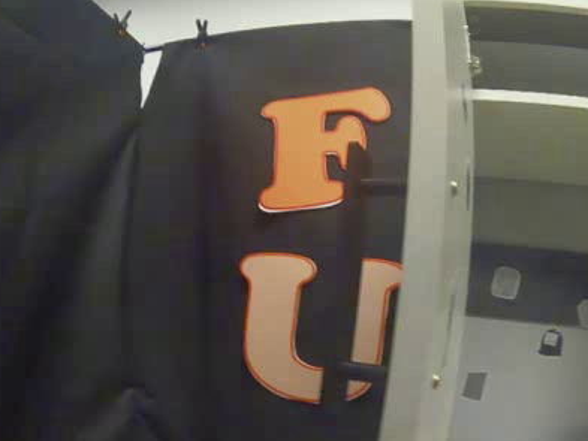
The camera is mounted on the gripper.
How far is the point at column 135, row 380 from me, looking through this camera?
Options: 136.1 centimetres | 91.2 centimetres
91.2 centimetres
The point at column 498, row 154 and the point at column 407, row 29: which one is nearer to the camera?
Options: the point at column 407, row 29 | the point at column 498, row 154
the point at column 498, row 154
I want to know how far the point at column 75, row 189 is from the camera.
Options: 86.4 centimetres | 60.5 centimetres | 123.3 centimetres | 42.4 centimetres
86.4 centimetres
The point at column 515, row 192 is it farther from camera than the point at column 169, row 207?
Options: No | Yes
No
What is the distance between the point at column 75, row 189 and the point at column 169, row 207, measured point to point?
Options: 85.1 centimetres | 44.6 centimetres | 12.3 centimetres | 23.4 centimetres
23.4 centimetres
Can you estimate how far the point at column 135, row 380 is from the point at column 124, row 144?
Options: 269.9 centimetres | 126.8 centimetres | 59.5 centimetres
59.5 centimetres
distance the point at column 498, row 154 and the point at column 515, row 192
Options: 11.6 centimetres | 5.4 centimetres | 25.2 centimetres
11.6 centimetres
